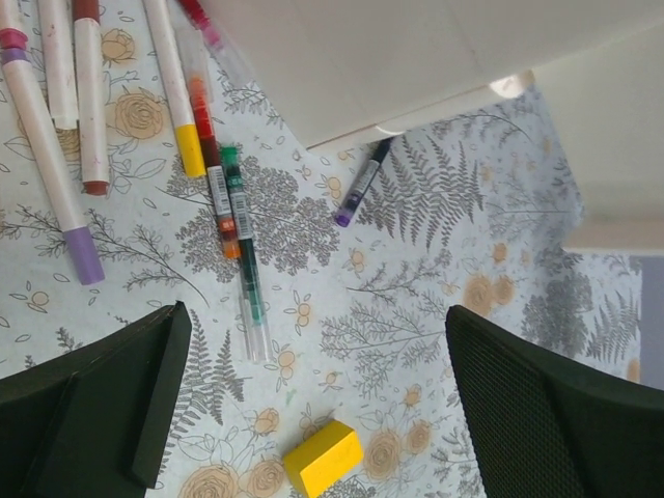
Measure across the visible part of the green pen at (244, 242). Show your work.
True size: about 14.2 cm
Opposite edges: (231, 146), (261, 361)
Size in the image = sqrt((261 - 231)^2 + (361 - 146)^2) = 217 px
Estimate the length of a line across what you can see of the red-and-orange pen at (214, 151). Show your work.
True size: about 14.2 cm
Opposite edges: (187, 28), (238, 256)
Size in the image = sqrt((238 - 187)^2 + (256 - 28)^2) = 234 px
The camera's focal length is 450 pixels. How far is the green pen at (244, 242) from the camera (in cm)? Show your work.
Depth = focal length * true size / size in the image = 450 * 14.2 / 217 = 29.4 cm
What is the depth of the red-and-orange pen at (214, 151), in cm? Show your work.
Depth = focal length * true size / size in the image = 450 * 14.2 / 234 = 27.3 cm
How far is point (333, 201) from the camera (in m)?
0.335
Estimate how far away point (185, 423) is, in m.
0.274
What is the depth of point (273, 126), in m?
0.307
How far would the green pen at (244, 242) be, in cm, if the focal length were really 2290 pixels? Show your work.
Depth = focal length * true size / size in the image = 2290 * 14.2 / 217 = 149.9 cm
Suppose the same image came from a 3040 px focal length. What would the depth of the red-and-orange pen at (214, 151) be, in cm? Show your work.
Depth = focal length * true size / size in the image = 3040 * 14.2 / 234 = 184.5 cm
